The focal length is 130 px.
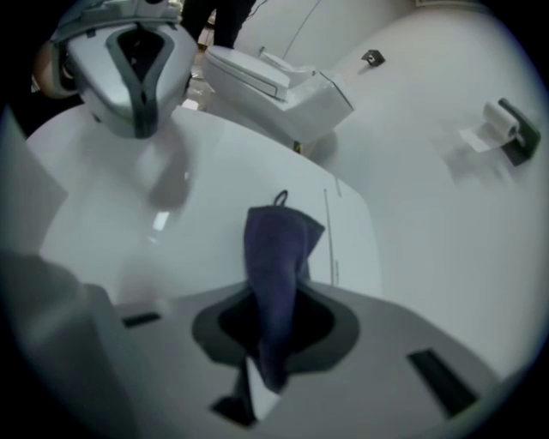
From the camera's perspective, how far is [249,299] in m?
0.08

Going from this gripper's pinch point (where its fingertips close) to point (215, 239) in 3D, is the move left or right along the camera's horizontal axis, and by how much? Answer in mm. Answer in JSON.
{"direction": "left", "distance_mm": 43}

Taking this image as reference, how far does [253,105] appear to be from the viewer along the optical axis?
1.587 ft

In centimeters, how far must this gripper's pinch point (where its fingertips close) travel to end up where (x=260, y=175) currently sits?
10.8

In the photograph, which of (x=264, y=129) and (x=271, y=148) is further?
(x=264, y=129)

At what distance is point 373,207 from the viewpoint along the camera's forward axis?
417 mm

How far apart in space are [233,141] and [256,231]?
114 millimetres

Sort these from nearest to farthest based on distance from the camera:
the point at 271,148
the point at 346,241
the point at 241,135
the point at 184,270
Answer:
1. the point at 184,270
2. the point at 241,135
3. the point at 271,148
4. the point at 346,241

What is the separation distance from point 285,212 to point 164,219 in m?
0.09

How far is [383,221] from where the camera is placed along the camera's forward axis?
369 millimetres

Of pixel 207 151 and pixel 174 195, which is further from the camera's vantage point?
pixel 207 151

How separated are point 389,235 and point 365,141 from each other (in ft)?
1.57

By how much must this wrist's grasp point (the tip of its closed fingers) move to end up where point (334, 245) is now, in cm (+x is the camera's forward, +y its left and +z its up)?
(7.2, -9.3, 0.9)

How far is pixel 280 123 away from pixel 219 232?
61.9 centimetres

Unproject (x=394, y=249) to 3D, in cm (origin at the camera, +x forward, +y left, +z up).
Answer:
(31.2, -36.4, -10.6)

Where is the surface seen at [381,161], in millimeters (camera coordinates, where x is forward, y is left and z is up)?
(429, -436, 226)

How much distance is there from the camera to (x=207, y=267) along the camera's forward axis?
8.9cm

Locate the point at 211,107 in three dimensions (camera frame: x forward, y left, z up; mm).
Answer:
(544, 357, 596)

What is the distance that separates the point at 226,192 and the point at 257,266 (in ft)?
0.24

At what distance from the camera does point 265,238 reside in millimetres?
94

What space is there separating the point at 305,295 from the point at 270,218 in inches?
2.38

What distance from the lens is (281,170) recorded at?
0.551 feet

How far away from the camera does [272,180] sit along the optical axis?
15.3 centimetres

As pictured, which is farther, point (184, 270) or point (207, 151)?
point (207, 151)

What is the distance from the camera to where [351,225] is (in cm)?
22.1

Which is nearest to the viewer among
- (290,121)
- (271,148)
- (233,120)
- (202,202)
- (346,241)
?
(202,202)

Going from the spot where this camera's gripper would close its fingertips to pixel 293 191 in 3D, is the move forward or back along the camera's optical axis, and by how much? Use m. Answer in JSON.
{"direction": "forward", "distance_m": 0.060}
